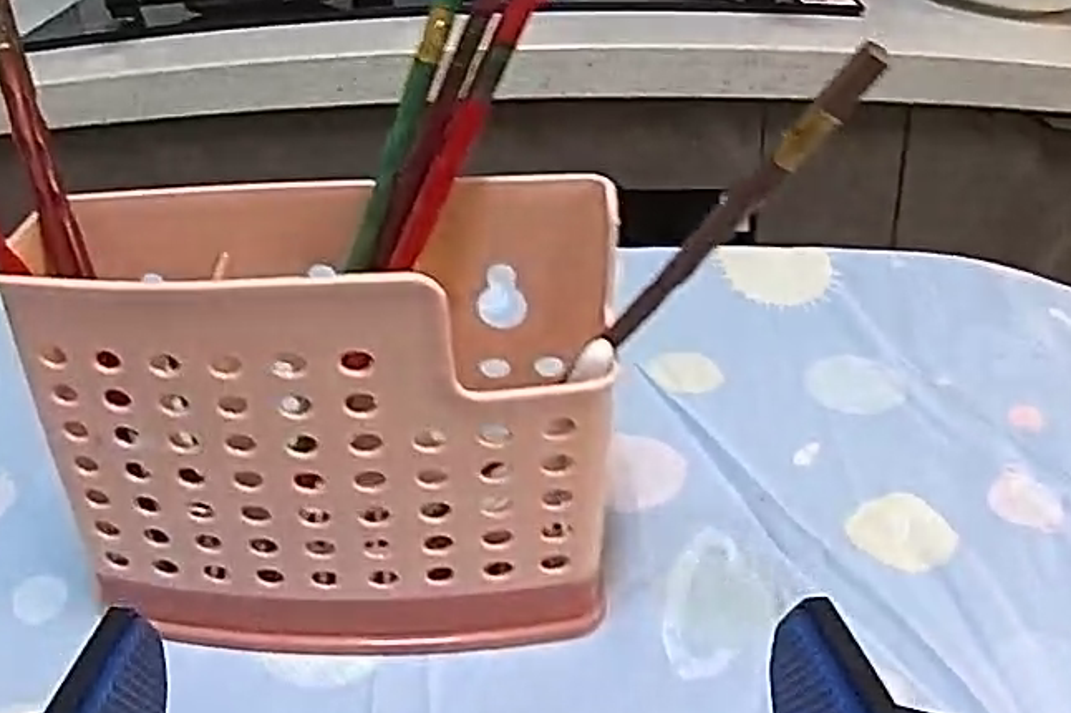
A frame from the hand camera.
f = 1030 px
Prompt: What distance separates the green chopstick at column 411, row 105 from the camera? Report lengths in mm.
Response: It's about 306 millimetres away.

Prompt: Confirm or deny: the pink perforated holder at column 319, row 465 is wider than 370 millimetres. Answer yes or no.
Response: No.

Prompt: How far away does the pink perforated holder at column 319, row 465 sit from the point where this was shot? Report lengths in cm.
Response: About 30.4 centimetres from the camera.

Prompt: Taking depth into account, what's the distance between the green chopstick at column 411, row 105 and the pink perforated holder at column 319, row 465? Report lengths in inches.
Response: Close to 4.4 inches.

